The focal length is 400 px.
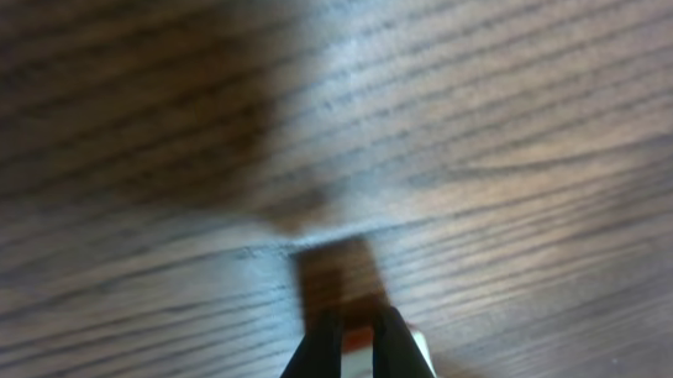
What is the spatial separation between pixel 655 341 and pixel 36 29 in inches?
9.67

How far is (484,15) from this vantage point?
9.7 cm

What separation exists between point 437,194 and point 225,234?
2.37 inches

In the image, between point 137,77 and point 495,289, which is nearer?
point 137,77

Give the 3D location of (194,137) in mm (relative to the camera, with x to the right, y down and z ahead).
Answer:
(-33, -12, 95)

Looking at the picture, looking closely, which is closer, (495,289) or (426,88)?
(426,88)

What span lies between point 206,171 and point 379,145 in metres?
0.044

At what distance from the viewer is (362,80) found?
9.8 centimetres

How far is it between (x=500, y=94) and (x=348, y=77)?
43mm

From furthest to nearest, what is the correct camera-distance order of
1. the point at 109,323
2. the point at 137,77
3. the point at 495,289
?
the point at 495,289, the point at 109,323, the point at 137,77

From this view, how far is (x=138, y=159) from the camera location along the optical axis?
94 mm

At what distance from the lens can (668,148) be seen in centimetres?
12.9

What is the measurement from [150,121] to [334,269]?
6.3cm

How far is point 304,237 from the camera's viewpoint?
4.42 inches

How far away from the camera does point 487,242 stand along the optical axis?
0.419ft

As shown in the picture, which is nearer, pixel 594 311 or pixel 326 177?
pixel 326 177

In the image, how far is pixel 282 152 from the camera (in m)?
0.101

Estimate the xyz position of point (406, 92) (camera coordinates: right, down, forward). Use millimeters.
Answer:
(18, -25, 101)

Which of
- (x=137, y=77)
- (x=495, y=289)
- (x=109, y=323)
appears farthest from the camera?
(x=495, y=289)

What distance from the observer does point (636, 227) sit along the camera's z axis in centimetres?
14.1

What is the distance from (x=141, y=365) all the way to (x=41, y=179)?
6.0 centimetres

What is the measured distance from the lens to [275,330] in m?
0.124

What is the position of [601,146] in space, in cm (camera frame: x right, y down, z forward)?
(8.4, -1.3, 12.2)
